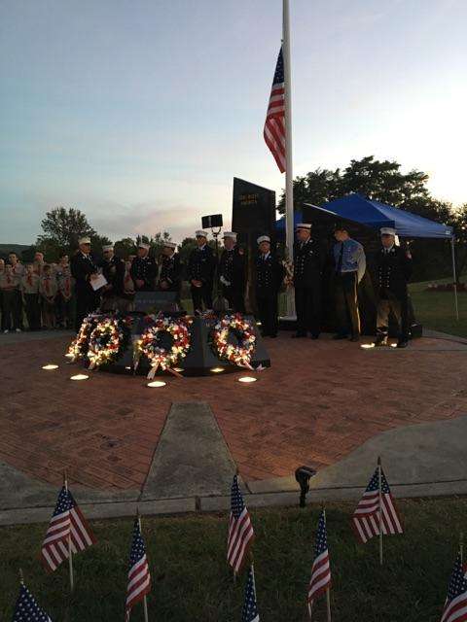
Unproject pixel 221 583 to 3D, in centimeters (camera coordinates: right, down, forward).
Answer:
(-6, 139, 237)

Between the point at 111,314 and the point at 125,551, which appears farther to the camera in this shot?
the point at 111,314

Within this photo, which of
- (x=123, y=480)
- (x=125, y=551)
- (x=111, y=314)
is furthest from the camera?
(x=111, y=314)

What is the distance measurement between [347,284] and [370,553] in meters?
7.30

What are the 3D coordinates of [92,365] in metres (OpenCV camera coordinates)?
(-2.18, 0.85, 7.21)

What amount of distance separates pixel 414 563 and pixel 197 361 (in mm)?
4669

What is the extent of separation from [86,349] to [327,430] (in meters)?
4.51

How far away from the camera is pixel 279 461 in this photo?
3863 millimetres

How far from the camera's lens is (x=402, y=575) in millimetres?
2391

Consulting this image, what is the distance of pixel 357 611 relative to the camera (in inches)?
84.7

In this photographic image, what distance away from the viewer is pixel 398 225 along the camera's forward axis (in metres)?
12.0

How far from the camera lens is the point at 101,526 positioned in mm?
2928

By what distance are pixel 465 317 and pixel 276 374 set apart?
9.06 meters

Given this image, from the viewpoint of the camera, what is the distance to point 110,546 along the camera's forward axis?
105 inches

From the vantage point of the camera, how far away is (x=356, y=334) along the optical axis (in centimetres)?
955

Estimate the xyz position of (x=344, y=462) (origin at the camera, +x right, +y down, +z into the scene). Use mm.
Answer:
(910, 1237, 3801)

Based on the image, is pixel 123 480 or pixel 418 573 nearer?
pixel 418 573

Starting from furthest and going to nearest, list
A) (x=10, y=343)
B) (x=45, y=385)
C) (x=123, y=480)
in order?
(x=10, y=343) > (x=45, y=385) > (x=123, y=480)

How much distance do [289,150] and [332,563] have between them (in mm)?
10286

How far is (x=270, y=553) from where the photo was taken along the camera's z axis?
102 inches

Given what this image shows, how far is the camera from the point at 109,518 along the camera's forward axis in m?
3.03

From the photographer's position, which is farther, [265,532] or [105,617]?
[265,532]

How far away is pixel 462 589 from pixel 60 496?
1.79 metres
